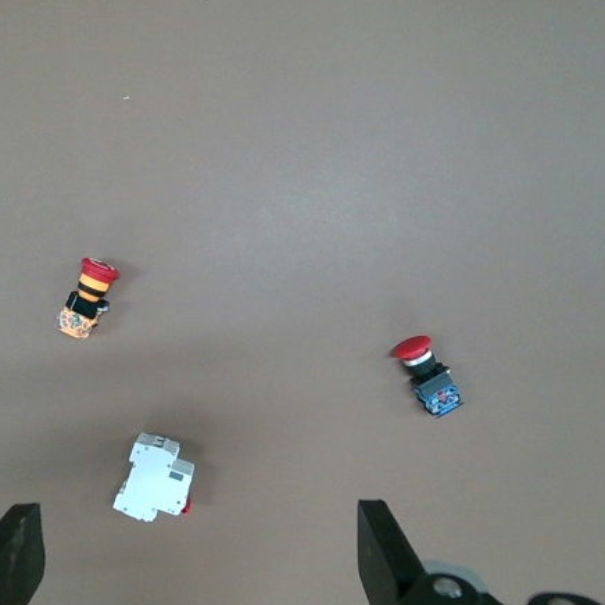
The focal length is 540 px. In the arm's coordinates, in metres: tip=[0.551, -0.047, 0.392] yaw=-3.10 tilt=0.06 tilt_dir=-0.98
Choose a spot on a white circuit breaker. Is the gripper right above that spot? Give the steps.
White circuit breaker: at (153, 478)
Going straight down, the gripper lands at: (232, 347)
Offset right in the picture ≈ -0.080 m
Offset up in the picture ≈ -0.126 m
Picture right, in the arm's axes = (cos(yaw), sin(yaw)) = (cos(-3.10), sin(-3.10)) = (-0.999, -0.042)
Picture up, in the arm's axes = (-sin(yaw), cos(yaw)) = (0.042, -0.999)
Move = offset right · picture right + offset up · picture up = -0.080 · (-0.999, -0.042) + (-0.126) · (0.042, -0.999) = (0.075, 0.129) m
Target = tip + move = (0.551, -0.047) + (0.075, 0.129) = (0.626, 0.082) m
Length of the move = √(0.075² + 0.129²) = 0.149 m
Lined up (within 0.02 m)? 0.149 ≥ 0.02, so no
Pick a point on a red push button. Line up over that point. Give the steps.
Red push button: at (426, 375)
Going straight down, the gripper lands at: (232, 347)
Offset right in the picture ≈ 0.194 m
Offset up in the picture ≈ -0.027 m
Picture right, in the arm's axes = (cos(yaw), sin(yaw)) = (cos(-3.10), sin(-3.10)) = (-0.999, -0.042)
Picture up, in the arm's axes = (-sin(yaw), cos(yaw)) = (0.042, -0.999)
Move = offset right · picture right + offset up · picture up = 0.194 · (-0.999, -0.042) + (-0.027) · (0.042, -0.999) = (-0.195, 0.019) m
Target = tip + move = (0.551, -0.047) + (-0.195, 0.019) = (0.356, -0.028) m
Length of the move = √((-0.195)² + 0.019²) = 0.196 m
Lined up before the move (within 0.02 m)? 0.196 ≥ 0.02, so no
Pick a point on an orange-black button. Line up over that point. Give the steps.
Orange-black button: at (85, 299)
Going straight down, the gripper lands at: (232, 347)
Offset right in the picture ≈ -0.144 m
Offset up in the picture ≈ 0.054 m
Picture right, in the arm's axes = (cos(yaw), sin(yaw)) = (cos(-3.10), sin(-3.10)) = (-0.999, -0.042)
Picture up, in the arm's axes = (-sin(yaw), cos(yaw)) = (0.042, -0.999)
Move = offset right · picture right + offset up · picture up = -0.144 · (-0.999, -0.042) + 0.054 · (0.042, -0.999) = (0.146, -0.048) m
Target = tip + move = (0.551, -0.047) + (0.146, -0.048) = (0.697, -0.095) m
Length of the move = √(0.146² + (-0.048)²) = 0.154 m
Lined up before the move (within 0.02 m)? 0.154 ≥ 0.02, so no
